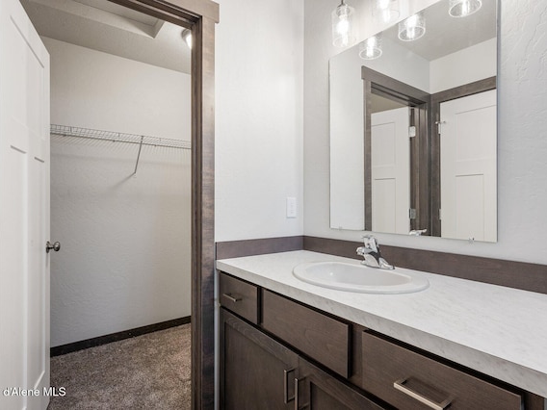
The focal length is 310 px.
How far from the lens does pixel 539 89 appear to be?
98 centimetres

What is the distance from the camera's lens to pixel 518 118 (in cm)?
102

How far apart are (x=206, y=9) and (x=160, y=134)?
149 cm

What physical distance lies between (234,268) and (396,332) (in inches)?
30.1

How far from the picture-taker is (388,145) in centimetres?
145

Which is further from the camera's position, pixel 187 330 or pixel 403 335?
pixel 187 330

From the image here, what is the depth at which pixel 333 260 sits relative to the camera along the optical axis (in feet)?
4.95

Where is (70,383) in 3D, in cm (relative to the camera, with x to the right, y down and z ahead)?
(-125, 110, 191)

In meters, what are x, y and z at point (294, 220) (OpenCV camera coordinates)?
(0.12, 0.09, 1.81)

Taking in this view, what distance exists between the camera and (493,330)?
0.67 metres

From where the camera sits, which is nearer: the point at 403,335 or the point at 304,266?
the point at 403,335

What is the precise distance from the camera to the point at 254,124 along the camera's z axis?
5.42 feet

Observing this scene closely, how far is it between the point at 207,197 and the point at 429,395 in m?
1.13

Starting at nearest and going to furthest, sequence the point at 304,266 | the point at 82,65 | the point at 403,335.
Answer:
the point at 403,335 → the point at 304,266 → the point at 82,65

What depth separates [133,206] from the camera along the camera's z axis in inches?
103

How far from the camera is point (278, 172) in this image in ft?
5.73

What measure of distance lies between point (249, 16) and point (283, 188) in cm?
93

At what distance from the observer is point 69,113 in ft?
7.65

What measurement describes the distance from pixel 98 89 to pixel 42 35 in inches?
18.4

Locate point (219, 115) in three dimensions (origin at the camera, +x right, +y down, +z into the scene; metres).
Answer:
(-0.27, -0.44, 1.53)

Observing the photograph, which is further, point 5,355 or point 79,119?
point 79,119

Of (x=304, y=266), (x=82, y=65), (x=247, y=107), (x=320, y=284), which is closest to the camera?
(x=320, y=284)

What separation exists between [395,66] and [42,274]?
6.69 feet
